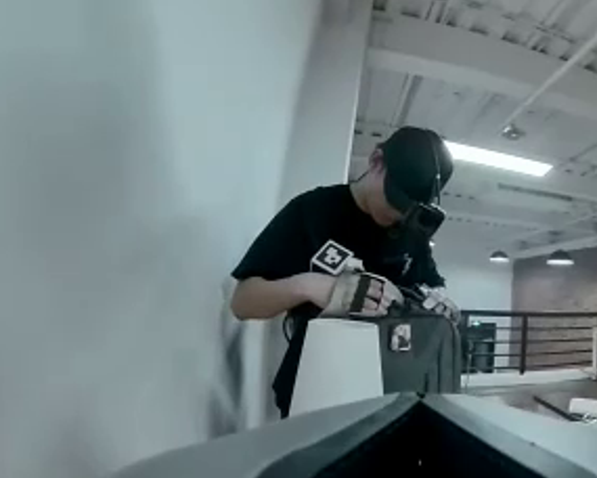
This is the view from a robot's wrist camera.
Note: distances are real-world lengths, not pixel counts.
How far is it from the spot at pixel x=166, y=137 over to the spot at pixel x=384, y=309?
0.51 meters or so.
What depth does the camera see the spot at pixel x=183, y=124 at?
It's about 0.53 meters away.
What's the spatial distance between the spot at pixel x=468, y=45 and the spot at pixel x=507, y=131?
The distance is about 0.75 meters.
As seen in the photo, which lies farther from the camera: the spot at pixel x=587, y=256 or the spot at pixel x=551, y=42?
The spot at pixel x=587, y=256 is more distant.
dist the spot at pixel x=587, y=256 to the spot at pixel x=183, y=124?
5.55 meters or so.
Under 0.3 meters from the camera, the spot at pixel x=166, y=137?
No
